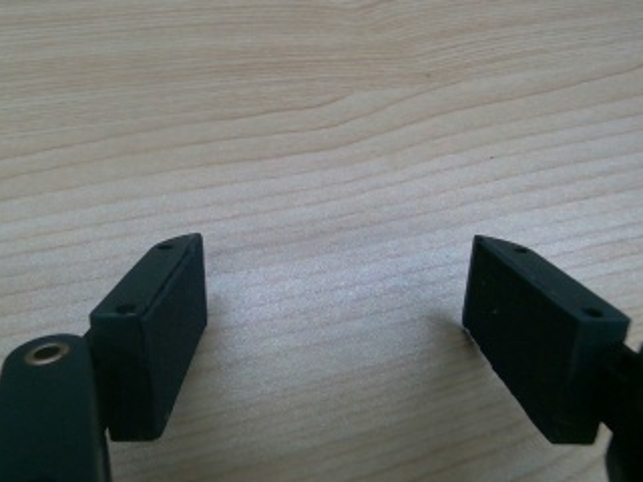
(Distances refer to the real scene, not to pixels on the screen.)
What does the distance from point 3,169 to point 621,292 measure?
186 mm

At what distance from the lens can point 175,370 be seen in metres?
0.075

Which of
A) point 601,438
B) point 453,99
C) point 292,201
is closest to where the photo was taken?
point 601,438

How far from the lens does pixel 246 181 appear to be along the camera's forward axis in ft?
0.438

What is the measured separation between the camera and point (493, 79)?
0.163m

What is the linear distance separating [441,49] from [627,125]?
0.230 feet

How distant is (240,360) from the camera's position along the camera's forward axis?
10.8cm

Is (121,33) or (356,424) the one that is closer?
(356,424)

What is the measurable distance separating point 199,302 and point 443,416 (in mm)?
64

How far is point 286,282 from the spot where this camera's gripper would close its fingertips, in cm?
1.4

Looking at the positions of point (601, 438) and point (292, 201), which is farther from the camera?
point (292, 201)

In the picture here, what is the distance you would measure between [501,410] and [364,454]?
3.5 cm

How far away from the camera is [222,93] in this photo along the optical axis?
0.493 feet

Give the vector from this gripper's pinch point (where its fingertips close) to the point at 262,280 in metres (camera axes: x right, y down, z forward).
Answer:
(-0.019, 0.003, 0.005)

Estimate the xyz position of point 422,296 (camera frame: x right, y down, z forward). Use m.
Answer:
(0.027, 0.015, 0.121)

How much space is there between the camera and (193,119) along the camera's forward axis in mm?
144

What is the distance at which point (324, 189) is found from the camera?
0.135 m

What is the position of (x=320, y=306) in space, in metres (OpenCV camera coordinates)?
(0.000, 0.017, 0.117)

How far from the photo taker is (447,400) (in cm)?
10.8

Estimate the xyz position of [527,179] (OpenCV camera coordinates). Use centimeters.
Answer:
(6.5, -2.0, 14.3)

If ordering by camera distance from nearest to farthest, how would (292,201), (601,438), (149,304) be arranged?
1. (149,304)
2. (601,438)
3. (292,201)

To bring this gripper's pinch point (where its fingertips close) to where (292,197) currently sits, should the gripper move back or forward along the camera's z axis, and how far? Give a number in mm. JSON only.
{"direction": "forward", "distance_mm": 18}

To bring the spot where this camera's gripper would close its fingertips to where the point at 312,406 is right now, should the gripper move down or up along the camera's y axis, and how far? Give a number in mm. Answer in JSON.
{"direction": "down", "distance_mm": 32}

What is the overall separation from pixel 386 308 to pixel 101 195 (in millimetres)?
90

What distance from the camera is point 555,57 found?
17.1 cm

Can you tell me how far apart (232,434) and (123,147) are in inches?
3.69

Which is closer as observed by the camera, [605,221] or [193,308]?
[193,308]
